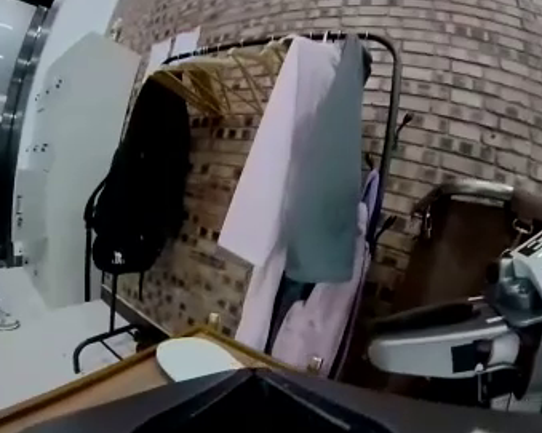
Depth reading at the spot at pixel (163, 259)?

124.5 cm

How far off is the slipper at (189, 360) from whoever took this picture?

32.6 cm

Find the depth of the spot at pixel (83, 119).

121.6 cm

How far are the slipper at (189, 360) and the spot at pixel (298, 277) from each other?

23.1 cm

